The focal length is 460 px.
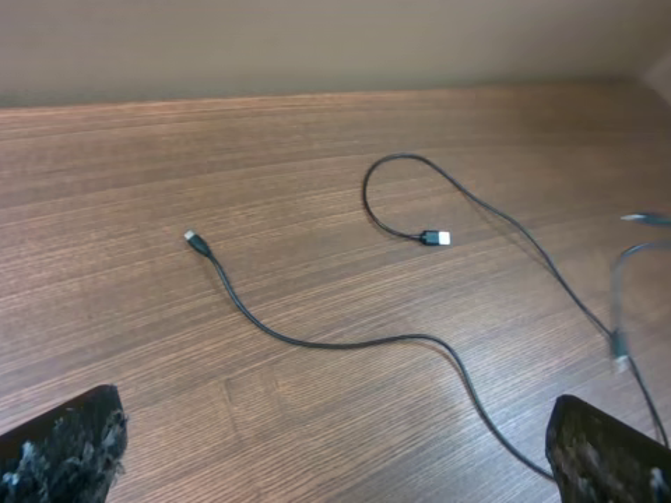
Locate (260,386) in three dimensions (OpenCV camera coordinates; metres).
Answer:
(-0.056, 0.101, 0.338)

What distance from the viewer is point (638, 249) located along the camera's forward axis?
1.920ft

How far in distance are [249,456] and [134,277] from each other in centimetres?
15.9

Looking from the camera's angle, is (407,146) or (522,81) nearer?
(407,146)

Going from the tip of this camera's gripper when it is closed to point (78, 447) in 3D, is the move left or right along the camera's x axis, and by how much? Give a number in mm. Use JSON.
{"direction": "left", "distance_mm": 46}

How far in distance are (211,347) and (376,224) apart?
0.204 metres

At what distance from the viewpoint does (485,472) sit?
360 millimetres

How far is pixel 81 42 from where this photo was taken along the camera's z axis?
0.384 m

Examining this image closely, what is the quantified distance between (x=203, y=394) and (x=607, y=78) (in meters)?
0.891

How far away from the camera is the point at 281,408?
0.335 m

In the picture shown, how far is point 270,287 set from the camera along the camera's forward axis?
38.3 cm

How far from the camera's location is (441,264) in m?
0.458

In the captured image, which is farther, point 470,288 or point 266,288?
point 470,288

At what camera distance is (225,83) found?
1.593 ft

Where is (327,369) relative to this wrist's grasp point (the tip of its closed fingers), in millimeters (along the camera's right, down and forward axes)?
(-6, 60, 267)

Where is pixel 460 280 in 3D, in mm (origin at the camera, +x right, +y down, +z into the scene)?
(127, 29, 457)

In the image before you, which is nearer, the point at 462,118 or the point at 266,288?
the point at 266,288

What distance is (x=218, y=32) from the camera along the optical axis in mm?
429

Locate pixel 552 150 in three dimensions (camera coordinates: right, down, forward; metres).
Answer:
(0.310, -0.145, 0.639)

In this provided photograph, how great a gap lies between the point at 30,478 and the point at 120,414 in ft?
0.094

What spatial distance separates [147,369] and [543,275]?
40.9 cm

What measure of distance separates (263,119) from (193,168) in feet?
0.339

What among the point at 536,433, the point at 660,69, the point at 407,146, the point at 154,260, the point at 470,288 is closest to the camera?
the point at 154,260

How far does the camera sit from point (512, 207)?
0.543m

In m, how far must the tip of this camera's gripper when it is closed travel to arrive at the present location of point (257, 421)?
0.253

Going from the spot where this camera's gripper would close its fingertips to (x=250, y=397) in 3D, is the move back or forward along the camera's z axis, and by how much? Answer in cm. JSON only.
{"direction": "forward", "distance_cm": 23.7}

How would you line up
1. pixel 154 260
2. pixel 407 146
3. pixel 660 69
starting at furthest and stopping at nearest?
pixel 660 69 > pixel 407 146 > pixel 154 260
